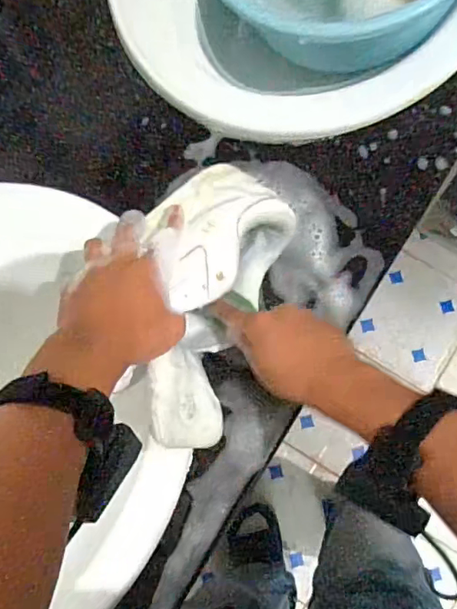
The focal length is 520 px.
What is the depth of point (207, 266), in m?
0.42
